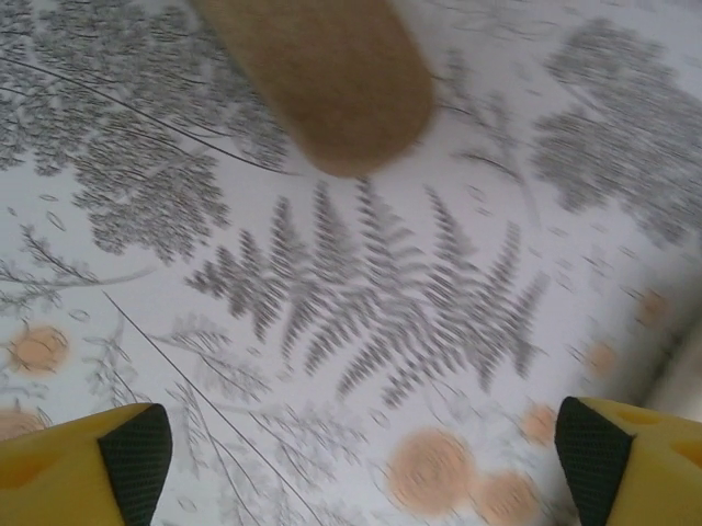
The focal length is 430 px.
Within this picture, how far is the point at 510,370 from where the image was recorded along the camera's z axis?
0.650ft

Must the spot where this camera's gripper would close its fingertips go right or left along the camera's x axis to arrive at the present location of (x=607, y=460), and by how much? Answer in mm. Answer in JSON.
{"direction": "right", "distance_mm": 44}

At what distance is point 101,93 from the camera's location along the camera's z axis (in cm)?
17.1

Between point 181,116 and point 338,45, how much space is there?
7.2 centimetres

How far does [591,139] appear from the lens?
198 millimetres

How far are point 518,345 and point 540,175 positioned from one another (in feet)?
0.260

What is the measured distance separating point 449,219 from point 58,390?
180 mm

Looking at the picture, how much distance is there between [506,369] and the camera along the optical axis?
0.198 m

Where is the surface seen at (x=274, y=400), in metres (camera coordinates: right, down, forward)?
(-0.035, 0.059, 0.185)

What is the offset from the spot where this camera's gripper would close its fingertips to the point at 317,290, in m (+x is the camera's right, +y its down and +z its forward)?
(-0.018, -0.023, 0.091)

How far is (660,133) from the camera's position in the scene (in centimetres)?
20.3

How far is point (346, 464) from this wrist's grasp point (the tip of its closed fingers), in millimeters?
111

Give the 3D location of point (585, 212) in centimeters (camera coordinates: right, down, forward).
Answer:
(10.8, -2.4, 20.0)

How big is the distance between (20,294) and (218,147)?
0.099m

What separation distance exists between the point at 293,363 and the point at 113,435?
0.112m

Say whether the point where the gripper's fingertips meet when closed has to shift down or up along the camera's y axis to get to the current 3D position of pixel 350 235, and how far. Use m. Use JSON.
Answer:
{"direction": "up", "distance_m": 0.047}

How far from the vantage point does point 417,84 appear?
0.161 meters

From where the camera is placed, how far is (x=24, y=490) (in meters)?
0.060

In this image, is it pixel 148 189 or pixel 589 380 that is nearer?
pixel 148 189

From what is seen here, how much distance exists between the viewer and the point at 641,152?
0.202m

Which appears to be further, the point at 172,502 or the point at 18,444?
the point at 172,502

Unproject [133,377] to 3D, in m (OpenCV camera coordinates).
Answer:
(-0.092, 0.047, 0.177)

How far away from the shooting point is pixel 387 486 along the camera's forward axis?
0.193 m

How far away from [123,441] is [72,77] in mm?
157

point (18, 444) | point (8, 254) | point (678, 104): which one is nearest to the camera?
point (18, 444)

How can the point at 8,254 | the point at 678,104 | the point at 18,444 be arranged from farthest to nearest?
1. the point at 678,104
2. the point at 8,254
3. the point at 18,444
